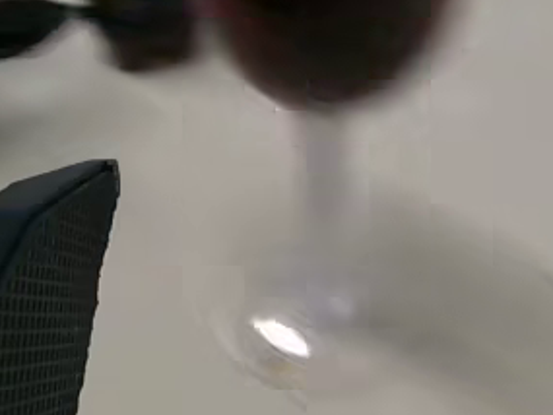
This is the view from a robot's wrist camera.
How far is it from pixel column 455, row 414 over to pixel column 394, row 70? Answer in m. 0.113 m
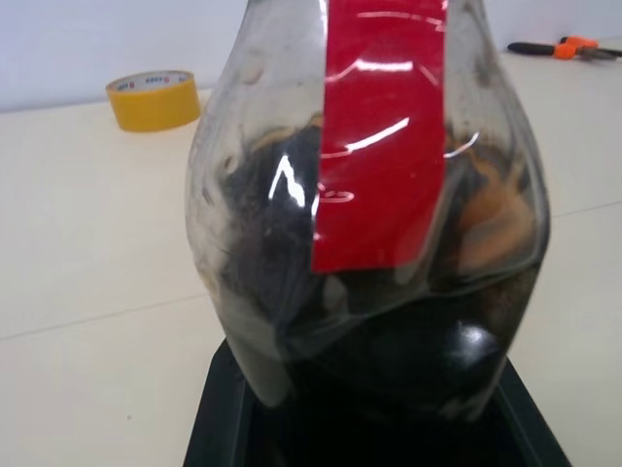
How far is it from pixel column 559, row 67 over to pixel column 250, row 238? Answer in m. 0.574 m
